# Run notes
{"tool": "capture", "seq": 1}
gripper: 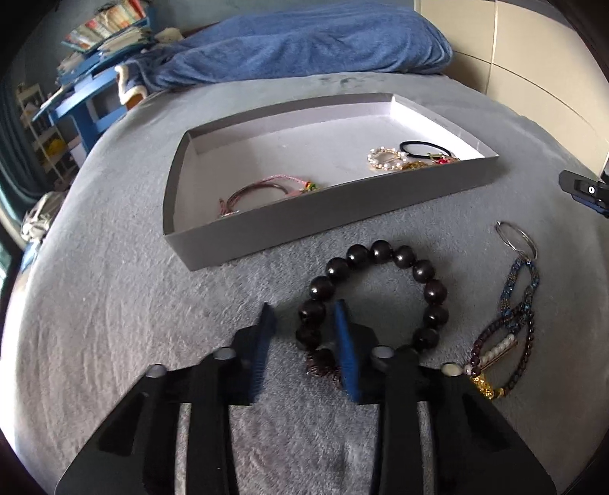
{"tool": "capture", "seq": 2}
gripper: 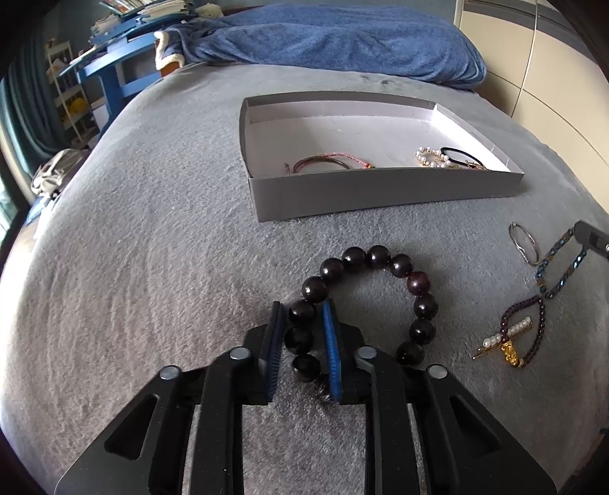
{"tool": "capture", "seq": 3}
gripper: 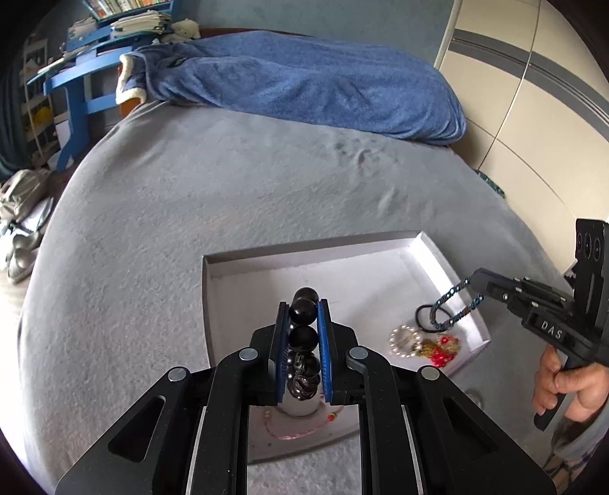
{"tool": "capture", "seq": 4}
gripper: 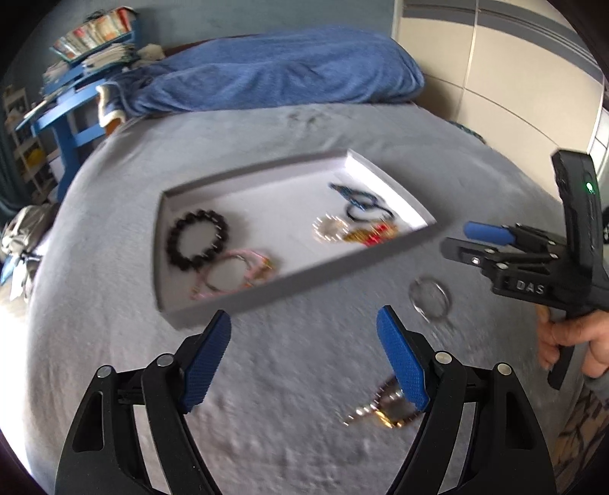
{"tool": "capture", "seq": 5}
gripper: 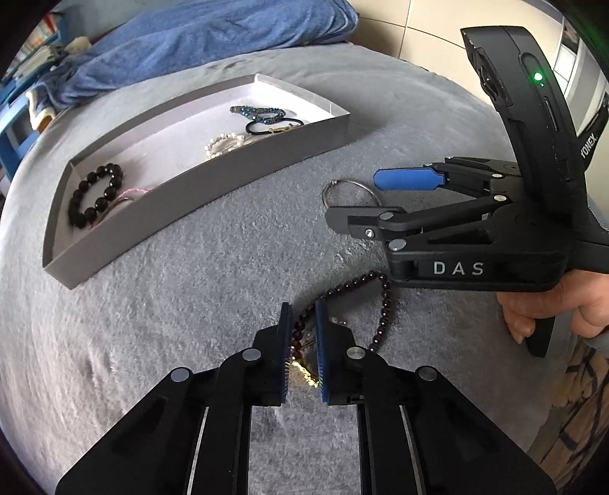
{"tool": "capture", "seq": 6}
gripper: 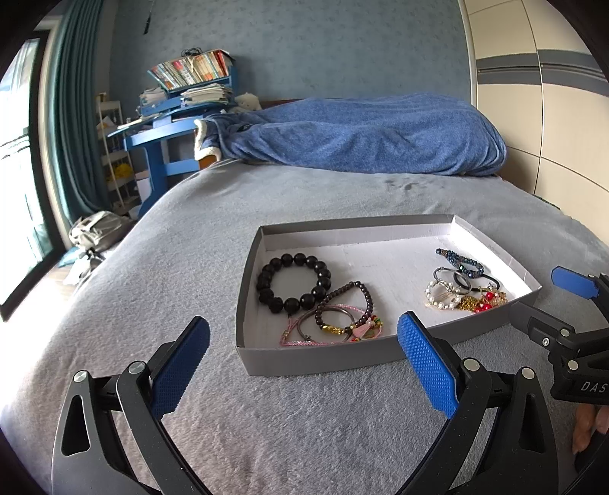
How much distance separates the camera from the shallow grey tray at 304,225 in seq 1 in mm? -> approx. 143 millimetres
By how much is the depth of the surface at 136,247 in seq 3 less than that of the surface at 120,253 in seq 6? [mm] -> 61 millimetres
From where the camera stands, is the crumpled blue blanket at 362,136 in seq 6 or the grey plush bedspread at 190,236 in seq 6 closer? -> the grey plush bedspread
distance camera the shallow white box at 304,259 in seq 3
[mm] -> approx. 267 millimetres
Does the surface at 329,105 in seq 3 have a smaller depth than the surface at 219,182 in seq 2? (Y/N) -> N
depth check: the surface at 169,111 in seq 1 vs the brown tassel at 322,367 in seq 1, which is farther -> the surface at 169,111 in seq 1
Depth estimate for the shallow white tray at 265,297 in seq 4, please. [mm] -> approx. 195 millimetres
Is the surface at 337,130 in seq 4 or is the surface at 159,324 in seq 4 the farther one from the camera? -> the surface at 337,130 in seq 4
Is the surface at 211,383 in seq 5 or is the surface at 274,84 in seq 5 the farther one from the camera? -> the surface at 274,84 in seq 5
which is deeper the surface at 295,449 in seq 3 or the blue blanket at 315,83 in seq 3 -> the blue blanket at 315,83 in seq 3
